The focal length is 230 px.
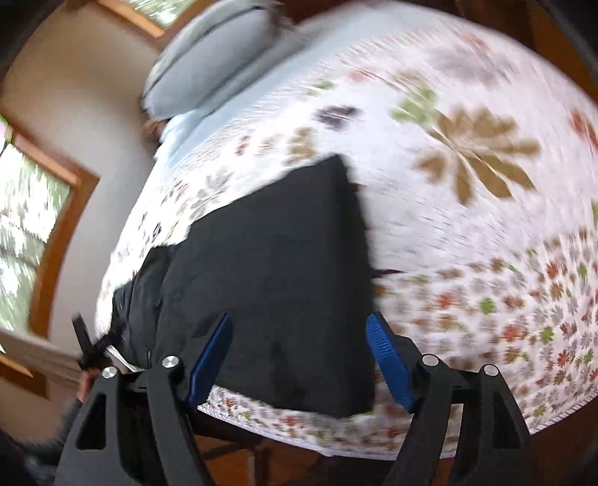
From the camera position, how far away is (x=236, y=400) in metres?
0.230

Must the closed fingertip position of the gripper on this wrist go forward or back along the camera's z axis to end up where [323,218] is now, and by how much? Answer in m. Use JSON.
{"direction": "forward", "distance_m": 0.039}

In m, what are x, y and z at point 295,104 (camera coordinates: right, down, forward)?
(-0.008, -0.319, 0.418)

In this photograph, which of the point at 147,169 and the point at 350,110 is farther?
the point at 147,169

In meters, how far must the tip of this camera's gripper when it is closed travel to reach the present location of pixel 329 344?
0.027

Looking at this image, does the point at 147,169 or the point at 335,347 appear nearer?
the point at 335,347

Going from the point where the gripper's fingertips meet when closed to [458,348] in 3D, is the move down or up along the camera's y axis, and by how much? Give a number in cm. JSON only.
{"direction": "down", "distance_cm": 2.8}

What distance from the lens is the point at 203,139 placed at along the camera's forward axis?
761 millimetres

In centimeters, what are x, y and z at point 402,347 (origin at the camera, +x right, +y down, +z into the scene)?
(4.1, 3.7, 8.1)

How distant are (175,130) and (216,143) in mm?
681

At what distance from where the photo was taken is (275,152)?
37.0 cm

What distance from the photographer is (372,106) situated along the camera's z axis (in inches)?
10.47

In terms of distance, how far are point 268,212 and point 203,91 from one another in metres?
0.946

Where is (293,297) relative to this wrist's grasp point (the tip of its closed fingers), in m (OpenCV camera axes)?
(-0.005, -0.007, 0.031)

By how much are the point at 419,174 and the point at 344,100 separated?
0.223 m

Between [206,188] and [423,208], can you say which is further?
[206,188]

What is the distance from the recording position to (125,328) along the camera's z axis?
1.299ft

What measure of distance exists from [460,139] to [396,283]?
160 mm

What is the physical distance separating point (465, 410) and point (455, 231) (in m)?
0.138

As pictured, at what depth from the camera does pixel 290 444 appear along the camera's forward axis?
179 millimetres

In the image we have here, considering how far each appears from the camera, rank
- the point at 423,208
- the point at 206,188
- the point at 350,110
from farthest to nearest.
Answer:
1. the point at 206,188
2. the point at 350,110
3. the point at 423,208

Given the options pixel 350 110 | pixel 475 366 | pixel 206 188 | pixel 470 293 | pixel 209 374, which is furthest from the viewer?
pixel 206 188

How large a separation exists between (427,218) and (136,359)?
521mm

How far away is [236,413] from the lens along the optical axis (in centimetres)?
22.4

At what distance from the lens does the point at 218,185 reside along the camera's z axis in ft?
1.540

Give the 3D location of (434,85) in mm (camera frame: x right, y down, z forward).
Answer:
(184, -229, 209)

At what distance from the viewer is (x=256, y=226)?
205 mm
